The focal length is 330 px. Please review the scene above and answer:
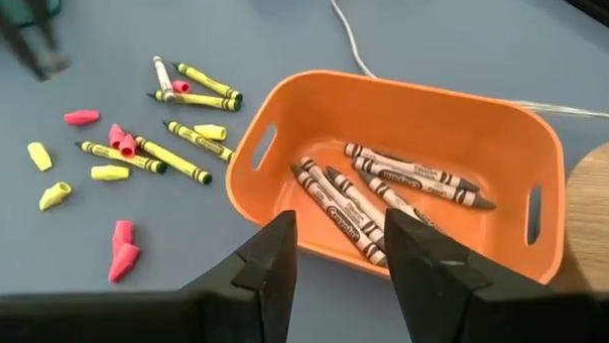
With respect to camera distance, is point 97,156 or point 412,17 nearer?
point 97,156

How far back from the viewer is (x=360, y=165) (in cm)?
22.4

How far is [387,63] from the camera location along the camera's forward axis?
28.5cm

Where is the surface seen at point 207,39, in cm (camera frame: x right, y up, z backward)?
(-9.9, 13.4, -33.9)

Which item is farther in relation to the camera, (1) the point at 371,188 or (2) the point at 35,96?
(2) the point at 35,96

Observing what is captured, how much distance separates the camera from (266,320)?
2.53 inches

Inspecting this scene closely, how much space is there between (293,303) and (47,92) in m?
0.324

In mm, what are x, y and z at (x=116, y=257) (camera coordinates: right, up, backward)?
(-120, -55, -211)

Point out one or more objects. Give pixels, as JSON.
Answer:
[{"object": "orange tray", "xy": [257, 145]}]

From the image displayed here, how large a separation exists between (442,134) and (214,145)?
16.2 cm

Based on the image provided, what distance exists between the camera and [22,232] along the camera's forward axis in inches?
9.48

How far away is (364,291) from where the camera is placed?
0.613 feet

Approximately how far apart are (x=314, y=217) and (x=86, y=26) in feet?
1.213

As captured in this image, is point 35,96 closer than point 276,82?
No

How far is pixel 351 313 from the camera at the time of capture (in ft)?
0.595

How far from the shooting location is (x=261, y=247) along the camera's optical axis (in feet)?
0.255

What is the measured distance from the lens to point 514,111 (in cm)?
17.2

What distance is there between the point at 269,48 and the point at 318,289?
228 millimetres
